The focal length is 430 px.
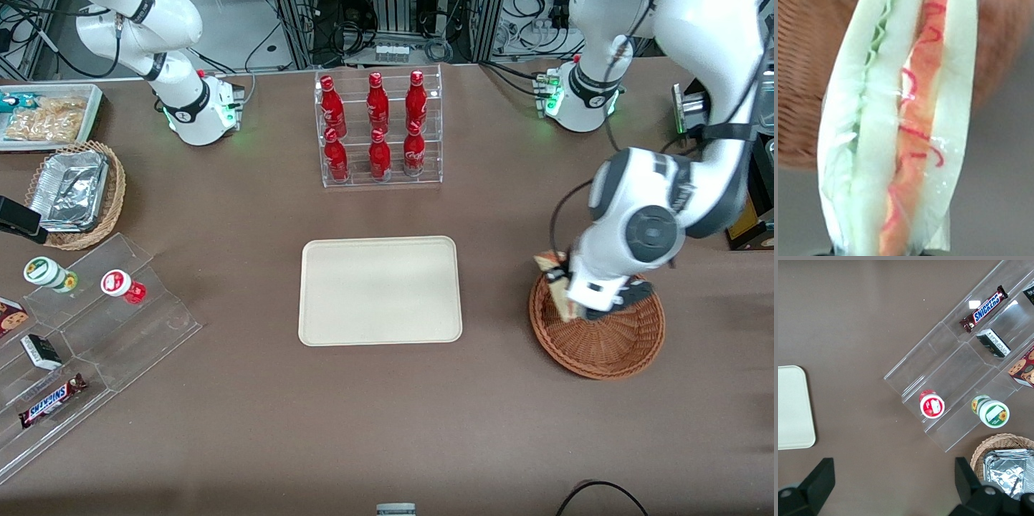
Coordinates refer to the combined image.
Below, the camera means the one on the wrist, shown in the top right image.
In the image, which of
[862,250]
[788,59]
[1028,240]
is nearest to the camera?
[862,250]

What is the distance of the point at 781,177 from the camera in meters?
0.386

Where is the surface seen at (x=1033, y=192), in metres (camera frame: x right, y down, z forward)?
(0.104, 0.052, 0.355)

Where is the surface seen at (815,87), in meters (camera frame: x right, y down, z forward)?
(-0.069, -0.031, 0.328)

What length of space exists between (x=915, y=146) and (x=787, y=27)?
216 mm

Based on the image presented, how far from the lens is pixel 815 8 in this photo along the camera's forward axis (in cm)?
30.2

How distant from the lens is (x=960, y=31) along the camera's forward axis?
0.481 ft

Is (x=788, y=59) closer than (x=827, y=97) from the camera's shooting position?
No

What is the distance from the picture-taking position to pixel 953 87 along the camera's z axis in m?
0.138

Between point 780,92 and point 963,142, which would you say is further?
point 780,92

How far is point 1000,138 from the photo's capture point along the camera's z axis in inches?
13.34

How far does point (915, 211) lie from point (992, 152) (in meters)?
0.228

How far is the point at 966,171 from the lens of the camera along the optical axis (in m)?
0.356

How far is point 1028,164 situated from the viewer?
1.131 ft

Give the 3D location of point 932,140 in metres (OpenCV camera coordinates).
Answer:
(0.008, 0.004, 0.132)

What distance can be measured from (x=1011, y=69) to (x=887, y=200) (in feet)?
0.704

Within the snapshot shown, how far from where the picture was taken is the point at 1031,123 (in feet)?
1.081

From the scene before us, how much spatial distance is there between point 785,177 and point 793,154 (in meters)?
0.083

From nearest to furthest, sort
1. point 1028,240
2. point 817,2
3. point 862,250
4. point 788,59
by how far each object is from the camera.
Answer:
point 862,250 < point 817,2 < point 788,59 < point 1028,240

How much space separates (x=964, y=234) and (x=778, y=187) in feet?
0.553

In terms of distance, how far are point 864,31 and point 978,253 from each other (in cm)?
28.9

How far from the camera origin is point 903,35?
0.480ft
